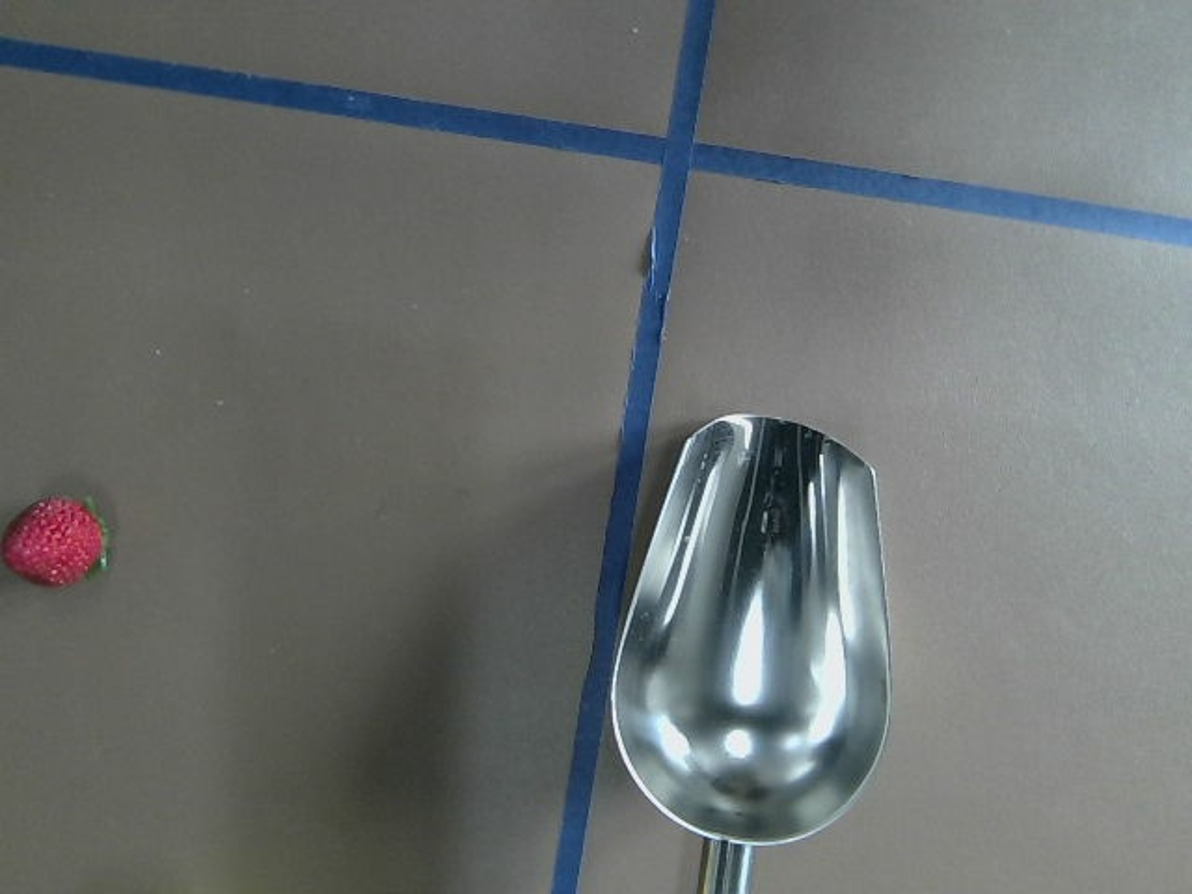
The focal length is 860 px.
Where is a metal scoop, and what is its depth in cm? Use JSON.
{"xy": [755, 632], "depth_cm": 31.3}
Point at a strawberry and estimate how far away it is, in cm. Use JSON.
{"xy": [53, 541], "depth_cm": 30.6}
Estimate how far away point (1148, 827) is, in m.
0.345
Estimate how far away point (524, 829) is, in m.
0.342
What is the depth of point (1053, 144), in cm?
32.4
